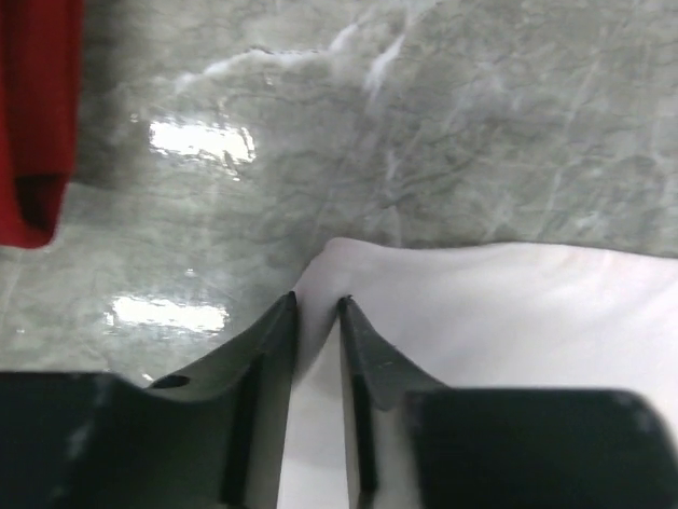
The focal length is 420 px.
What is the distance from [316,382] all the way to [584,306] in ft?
0.36

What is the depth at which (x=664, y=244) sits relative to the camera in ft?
0.55

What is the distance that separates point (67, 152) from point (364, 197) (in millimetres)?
92

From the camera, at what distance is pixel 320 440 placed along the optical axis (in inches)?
6.64

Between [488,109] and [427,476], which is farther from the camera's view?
[488,109]

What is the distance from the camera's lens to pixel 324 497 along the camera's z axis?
0.18 meters

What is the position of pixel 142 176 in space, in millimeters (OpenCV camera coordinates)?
(-66, -26, 141)

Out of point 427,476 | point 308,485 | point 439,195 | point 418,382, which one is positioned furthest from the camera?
point 308,485

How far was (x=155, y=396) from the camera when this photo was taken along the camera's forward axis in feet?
0.13

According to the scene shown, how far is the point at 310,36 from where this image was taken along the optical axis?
0.14 meters

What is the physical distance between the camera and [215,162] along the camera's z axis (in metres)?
0.14

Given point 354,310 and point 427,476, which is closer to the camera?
point 427,476

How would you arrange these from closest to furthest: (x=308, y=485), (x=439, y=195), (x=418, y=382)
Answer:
(x=418, y=382)
(x=439, y=195)
(x=308, y=485)

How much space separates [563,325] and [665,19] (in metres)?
0.12

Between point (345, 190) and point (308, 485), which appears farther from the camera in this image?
point (308, 485)

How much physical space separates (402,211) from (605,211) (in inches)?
3.17

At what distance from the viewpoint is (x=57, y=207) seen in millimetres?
114

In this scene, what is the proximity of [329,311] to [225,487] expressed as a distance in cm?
9.1

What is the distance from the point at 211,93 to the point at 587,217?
0.477 feet

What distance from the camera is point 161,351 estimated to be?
15.6 cm

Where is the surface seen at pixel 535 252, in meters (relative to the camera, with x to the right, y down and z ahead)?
(0.075, -0.001, 0.162)

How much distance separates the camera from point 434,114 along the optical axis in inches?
5.81

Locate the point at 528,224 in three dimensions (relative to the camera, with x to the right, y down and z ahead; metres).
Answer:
(0.072, -0.011, 0.160)
